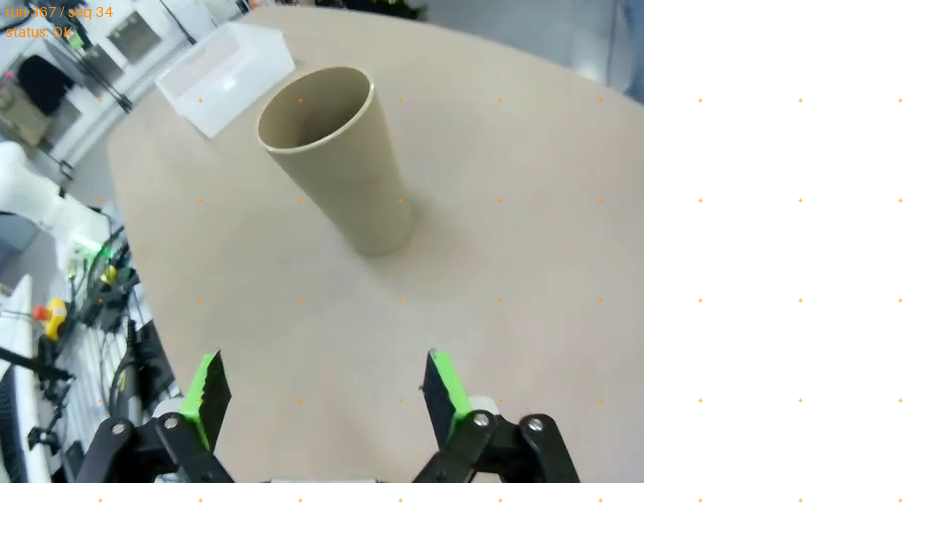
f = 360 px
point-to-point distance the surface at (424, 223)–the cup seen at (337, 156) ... 6.0in
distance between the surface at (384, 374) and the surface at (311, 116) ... 8.6in
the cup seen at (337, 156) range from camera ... 8.6in
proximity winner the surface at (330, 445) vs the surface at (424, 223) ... the surface at (330, 445)
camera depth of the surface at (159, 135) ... 27.1in
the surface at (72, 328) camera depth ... 29.6in
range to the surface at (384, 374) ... 11.3in
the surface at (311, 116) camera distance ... 11.0in
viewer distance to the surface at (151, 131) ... 28.4in
